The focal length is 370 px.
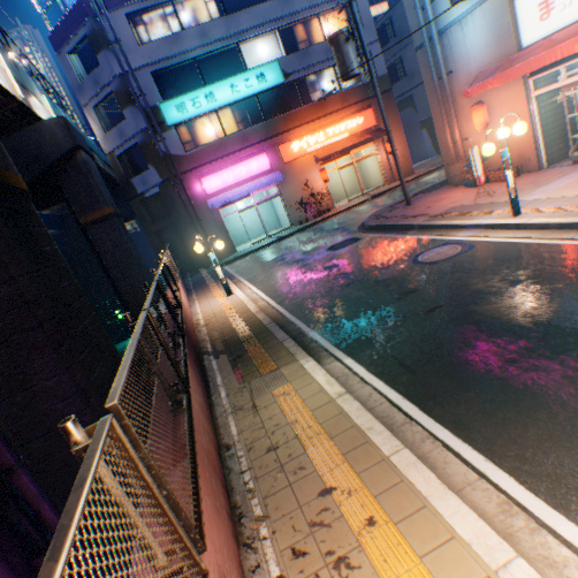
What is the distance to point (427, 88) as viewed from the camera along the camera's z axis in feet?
53.2

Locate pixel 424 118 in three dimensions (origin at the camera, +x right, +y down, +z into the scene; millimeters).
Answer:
(10985, -13936, 31500)

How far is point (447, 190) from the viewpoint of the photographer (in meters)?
16.5

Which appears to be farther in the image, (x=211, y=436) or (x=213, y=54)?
(x=213, y=54)

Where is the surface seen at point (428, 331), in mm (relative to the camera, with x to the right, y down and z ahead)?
(2382, 737, 6441)

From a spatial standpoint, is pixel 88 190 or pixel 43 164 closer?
pixel 43 164

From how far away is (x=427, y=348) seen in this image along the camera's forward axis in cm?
595

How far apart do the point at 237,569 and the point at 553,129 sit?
1593cm

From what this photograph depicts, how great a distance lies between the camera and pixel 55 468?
227 inches

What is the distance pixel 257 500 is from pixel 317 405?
1596mm

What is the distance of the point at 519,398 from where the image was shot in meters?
4.30

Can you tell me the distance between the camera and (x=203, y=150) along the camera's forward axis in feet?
74.5

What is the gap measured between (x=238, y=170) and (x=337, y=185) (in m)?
8.93

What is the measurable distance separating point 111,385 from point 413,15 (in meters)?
17.3

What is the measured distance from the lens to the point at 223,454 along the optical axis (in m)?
4.85

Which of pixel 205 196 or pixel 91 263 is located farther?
pixel 91 263

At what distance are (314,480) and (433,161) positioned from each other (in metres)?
30.5

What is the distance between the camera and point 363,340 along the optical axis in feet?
22.9

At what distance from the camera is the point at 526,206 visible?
1018cm

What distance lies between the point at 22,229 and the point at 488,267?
355 inches

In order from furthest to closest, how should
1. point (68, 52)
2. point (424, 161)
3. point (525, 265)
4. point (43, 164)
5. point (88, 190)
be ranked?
point (424, 161) → point (68, 52) → point (88, 190) → point (43, 164) → point (525, 265)

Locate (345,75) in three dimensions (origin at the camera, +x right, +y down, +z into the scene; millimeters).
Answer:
(1977, -7545, 13542)

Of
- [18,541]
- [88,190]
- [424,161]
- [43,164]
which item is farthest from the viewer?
[424,161]
